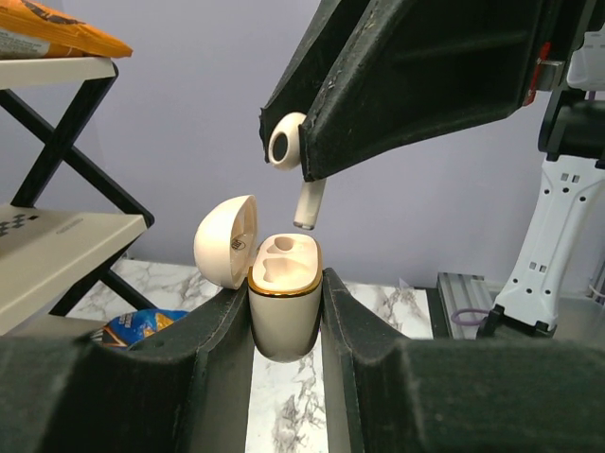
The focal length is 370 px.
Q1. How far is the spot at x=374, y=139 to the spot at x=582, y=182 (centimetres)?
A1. It's about 40.1 centimetres.

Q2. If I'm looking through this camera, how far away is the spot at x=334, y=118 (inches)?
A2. The spot at x=334, y=118 sits about 3.6 inches away.

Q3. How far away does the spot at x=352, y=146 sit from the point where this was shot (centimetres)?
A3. Roughly 9.9 centimetres from the viewpoint.

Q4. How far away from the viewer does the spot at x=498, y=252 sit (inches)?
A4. 29.2 inches or so.

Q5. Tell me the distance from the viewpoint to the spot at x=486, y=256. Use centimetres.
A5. Close to 74.8 centimetres.

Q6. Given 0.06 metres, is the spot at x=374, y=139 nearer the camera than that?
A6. No

